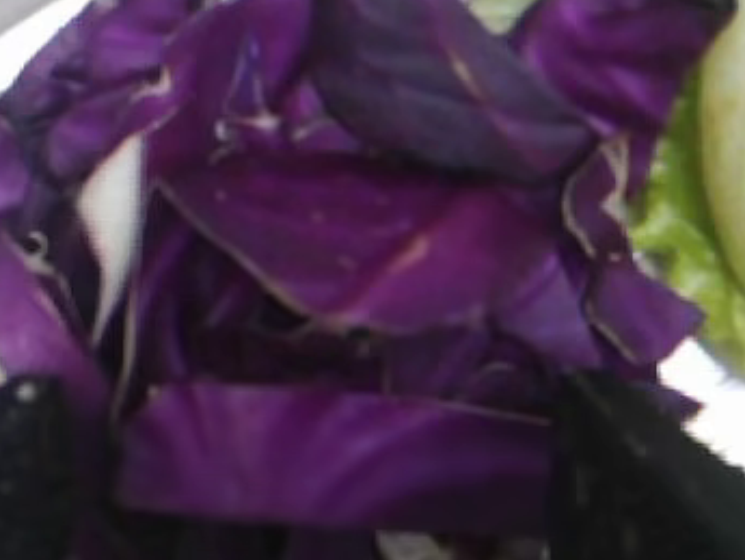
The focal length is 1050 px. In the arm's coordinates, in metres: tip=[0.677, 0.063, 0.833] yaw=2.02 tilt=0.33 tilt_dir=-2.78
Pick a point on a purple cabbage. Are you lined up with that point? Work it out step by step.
Purple cabbage: at (344, 277)
Going straight down, the gripper lands at: (310, 438)
Gap right in the image: about 0.004 m
Gap up in the image: about 0.019 m
Image right, in the arm's axes = (cos(yaw), sin(yaw)) = (cos(2.02), sin(2.02)) = (-0.434, 0.901)
Image up, in the arm's axes = (-sin(yaw), cos(yaw)) = (-0.901, -0.434)
Move = gap right * image right + gap up * image up = 0.004 * (-0.434, 0.901) + 0.019 * (-0.901, -0.434) = (-0.019, -0.005) m
Target = tip + move = (0.677, 0.063) + (-0.019, -0.005) = (0.658, 0.058) m
Length of the move = sqrt((-0.019)^2 + (-0.005)^2) = 0.01965 m
Lined up (within 0.02 m)? 0.01965 < 0.02, so yes
